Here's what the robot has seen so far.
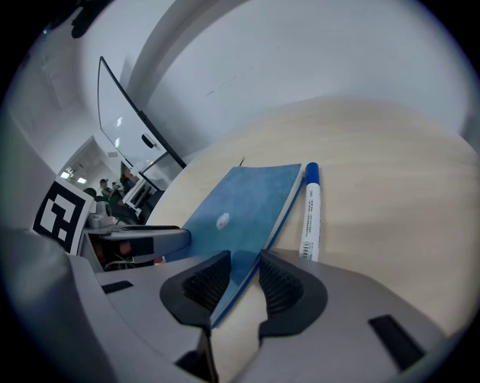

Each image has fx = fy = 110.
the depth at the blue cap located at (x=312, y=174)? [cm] approximately 12.9 cm
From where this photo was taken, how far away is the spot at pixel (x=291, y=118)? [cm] approximately 33.1 cm
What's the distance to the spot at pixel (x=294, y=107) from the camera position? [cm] approximately 41.3 cm
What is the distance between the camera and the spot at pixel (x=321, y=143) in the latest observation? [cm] approximately 17.9 cm
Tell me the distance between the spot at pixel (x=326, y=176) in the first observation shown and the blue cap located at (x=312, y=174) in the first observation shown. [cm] approximately 2.5 cm
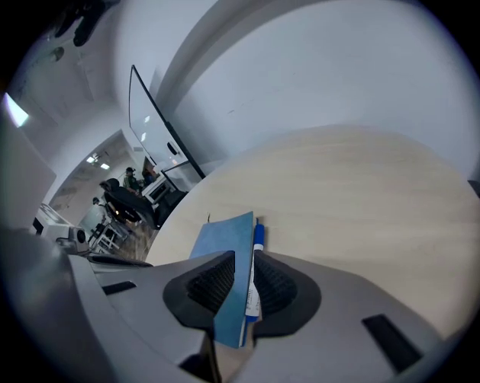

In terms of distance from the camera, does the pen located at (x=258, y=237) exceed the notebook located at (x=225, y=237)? no
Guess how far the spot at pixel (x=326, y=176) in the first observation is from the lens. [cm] approximately 13.2 cm
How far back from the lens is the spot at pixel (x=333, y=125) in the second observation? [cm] approximately 42.4 cm
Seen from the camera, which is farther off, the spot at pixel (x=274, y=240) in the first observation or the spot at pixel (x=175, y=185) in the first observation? the spot at pixel (x=175, y=185) in the first observation
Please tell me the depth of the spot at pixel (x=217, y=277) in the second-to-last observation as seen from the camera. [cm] approximately 8.3 cm
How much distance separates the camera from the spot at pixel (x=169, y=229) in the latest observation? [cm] approximately 38.2 cm
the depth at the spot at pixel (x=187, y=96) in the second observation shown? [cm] approximately 82.7 cm
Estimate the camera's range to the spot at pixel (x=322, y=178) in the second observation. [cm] approximately 22.9 cm
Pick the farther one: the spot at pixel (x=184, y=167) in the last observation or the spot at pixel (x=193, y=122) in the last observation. the spot at pixel (x=184, y=167) in the last observation
